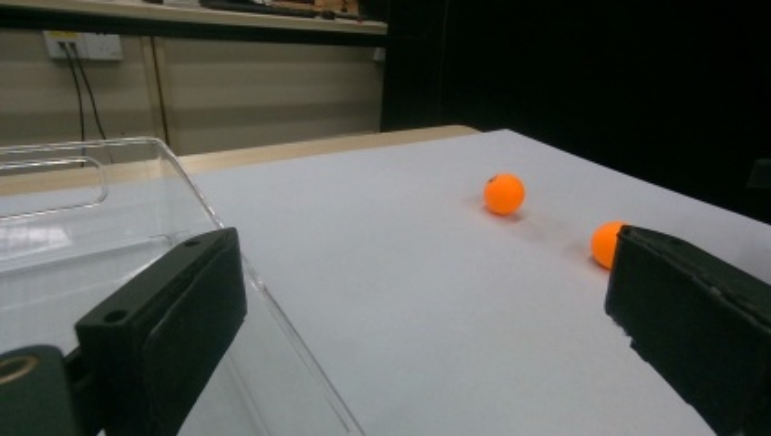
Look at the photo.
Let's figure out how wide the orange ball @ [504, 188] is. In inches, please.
1.5 in
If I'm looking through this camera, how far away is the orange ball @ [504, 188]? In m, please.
0.379 m
